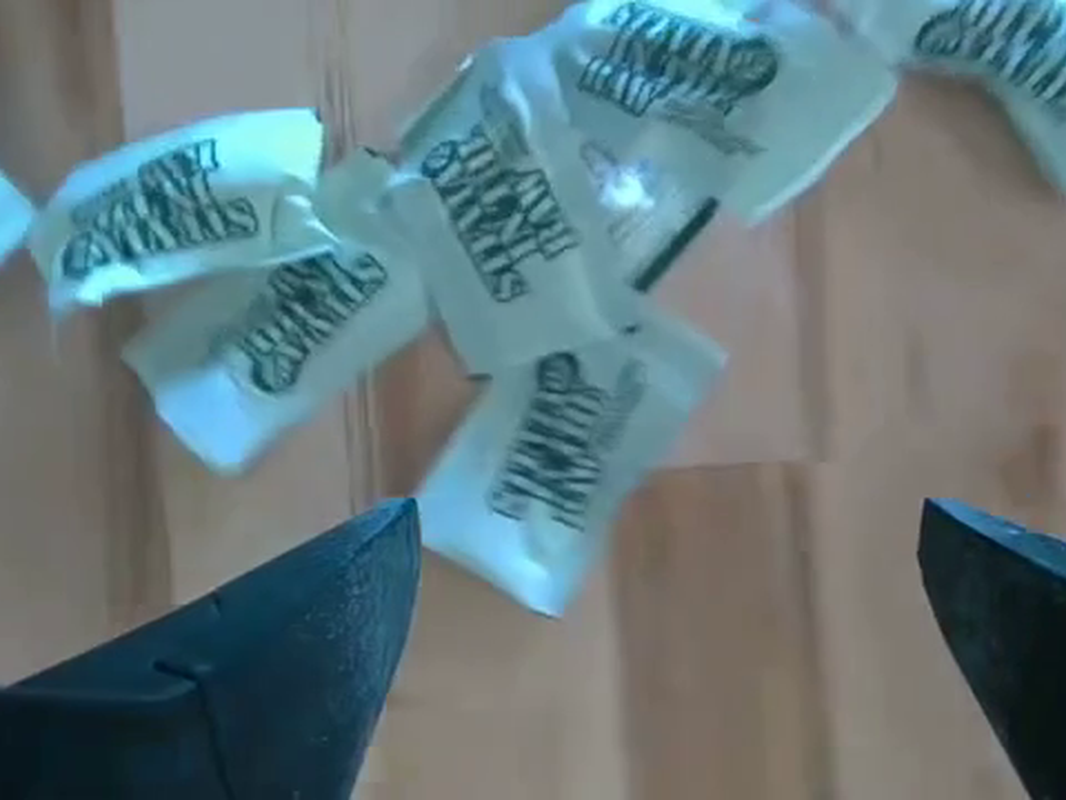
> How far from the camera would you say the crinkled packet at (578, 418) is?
13.3 cm.
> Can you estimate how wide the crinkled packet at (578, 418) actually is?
3.4 cm.
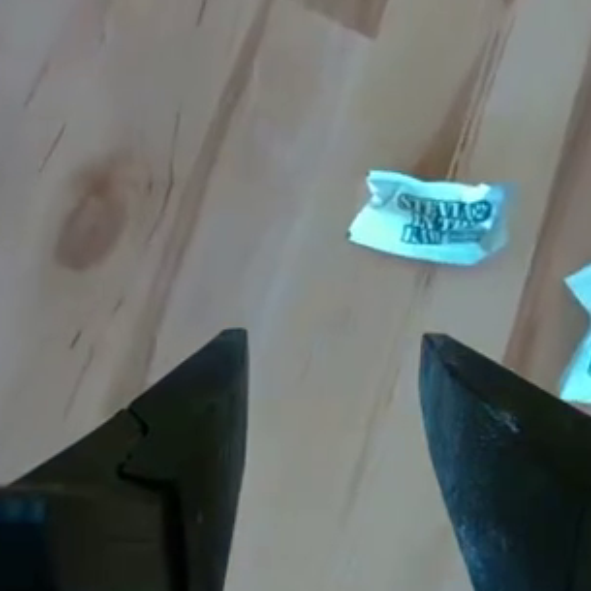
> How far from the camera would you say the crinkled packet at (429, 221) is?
22.0 cm.
